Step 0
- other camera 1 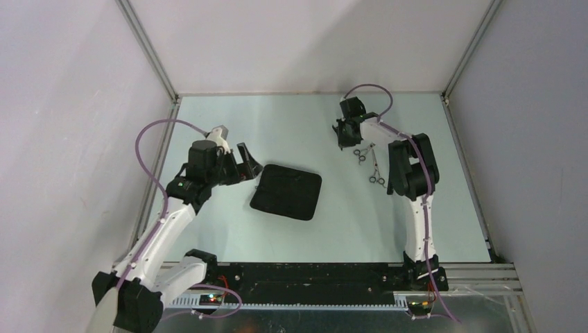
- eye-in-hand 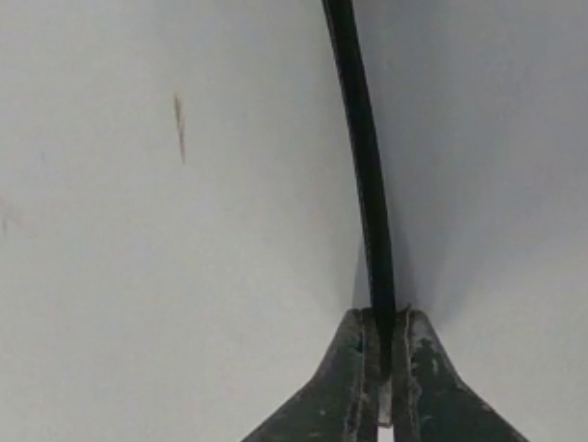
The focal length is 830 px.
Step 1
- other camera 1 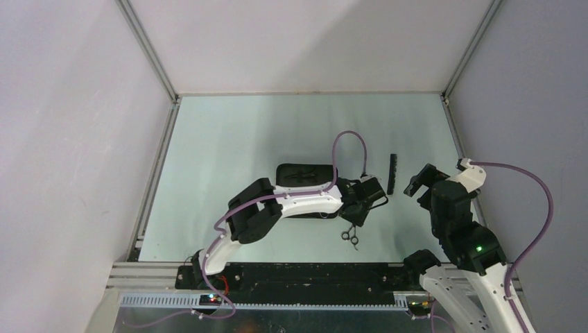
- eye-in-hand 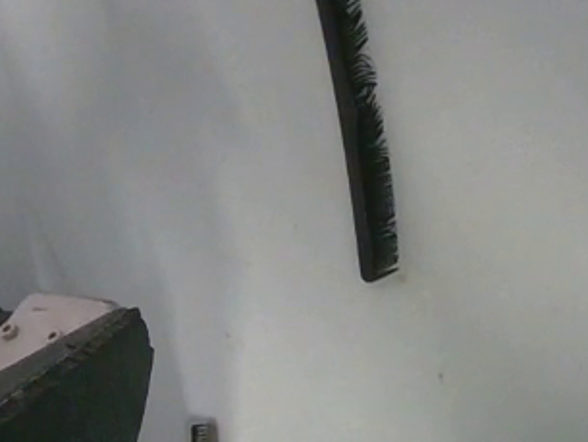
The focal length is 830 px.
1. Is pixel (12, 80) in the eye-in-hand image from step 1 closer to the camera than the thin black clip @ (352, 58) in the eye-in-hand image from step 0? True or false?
False
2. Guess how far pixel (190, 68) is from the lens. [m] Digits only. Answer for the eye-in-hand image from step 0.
0.143
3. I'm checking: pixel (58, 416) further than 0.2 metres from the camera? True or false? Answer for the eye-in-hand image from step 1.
False
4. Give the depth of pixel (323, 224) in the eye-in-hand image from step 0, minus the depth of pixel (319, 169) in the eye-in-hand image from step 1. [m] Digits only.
-0.268
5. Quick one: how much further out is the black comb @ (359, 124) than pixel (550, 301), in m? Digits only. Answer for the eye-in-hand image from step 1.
0.055
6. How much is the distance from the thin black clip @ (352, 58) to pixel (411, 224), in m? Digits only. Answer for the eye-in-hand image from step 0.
0.030
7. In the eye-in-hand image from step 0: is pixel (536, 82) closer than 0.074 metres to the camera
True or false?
False
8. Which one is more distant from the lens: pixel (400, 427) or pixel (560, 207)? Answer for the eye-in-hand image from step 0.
pixel (560, 207)
